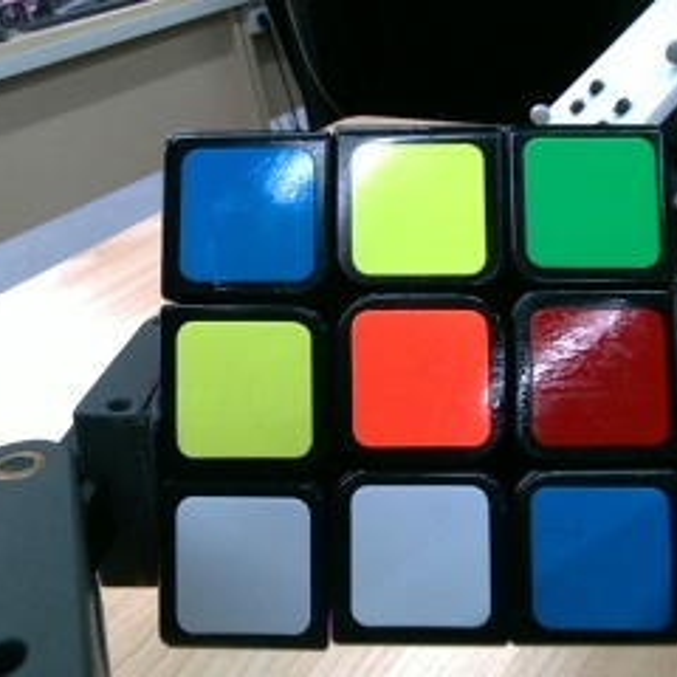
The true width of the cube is 6.3 cm.
